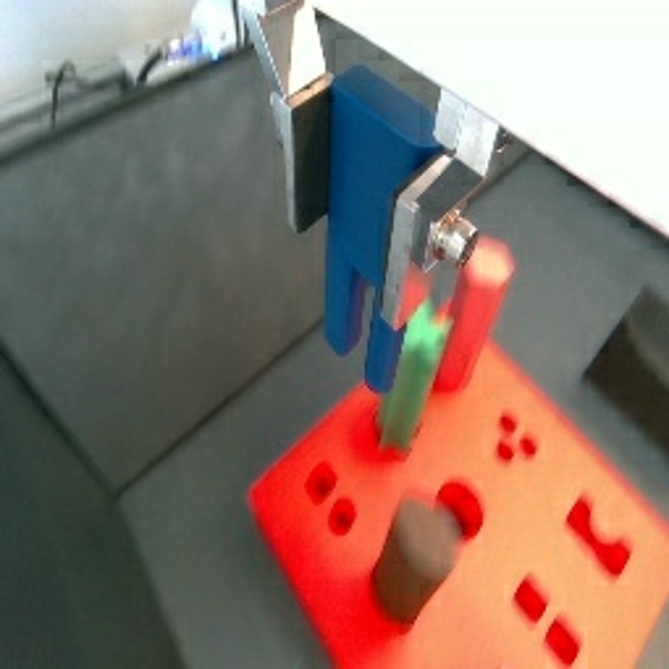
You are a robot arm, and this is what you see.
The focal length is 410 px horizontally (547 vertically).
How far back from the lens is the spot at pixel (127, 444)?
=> It's 35.2 centimeters away.
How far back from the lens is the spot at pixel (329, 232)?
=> It's 16.9 centimeters away.
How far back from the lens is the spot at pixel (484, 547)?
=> It's 29.6 centimeters away.
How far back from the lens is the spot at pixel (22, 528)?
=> It's 22.6 centimeters away.
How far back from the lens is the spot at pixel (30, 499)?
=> It's 24.6 centimeters away.
